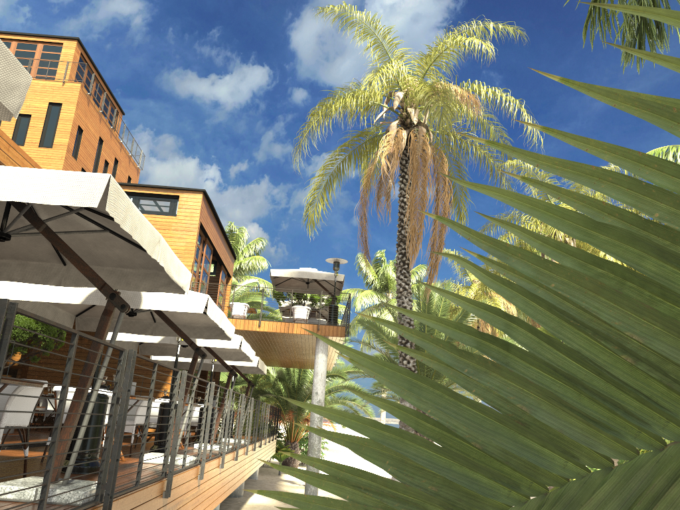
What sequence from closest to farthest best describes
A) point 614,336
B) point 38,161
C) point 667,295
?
point 667,295
point 614,336
point 38,161

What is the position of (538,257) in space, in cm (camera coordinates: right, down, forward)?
(14, 1, 41)

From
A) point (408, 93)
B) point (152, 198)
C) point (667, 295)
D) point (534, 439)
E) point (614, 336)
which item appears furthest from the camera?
point (152, 198)

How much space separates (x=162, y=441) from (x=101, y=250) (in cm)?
434

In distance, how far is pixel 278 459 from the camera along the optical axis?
26.7m

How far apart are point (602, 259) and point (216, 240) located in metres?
21.0

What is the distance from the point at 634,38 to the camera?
37.9 ft

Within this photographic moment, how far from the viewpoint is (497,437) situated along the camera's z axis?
0.43 meters

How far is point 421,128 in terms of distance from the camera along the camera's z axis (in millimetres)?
15233

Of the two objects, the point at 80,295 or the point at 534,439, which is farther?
the point at 80,295

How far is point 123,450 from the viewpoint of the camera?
344 inches

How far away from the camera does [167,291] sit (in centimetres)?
557

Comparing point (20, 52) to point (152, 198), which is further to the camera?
point (20, 52)

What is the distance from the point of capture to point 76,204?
3298 mm

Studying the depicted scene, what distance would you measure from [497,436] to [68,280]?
5.80 m

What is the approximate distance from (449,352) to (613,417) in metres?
0.15

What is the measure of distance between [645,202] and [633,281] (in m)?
0.06

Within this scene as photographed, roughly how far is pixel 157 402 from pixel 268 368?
21.2m

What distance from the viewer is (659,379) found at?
343 mm

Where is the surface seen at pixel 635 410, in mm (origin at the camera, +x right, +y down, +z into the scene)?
(181, 102, 361)

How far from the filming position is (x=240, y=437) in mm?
11399

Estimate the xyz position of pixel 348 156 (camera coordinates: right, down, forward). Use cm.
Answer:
(26, -255, 1715)

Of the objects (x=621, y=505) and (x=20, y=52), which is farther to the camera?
(x=20, y=52)
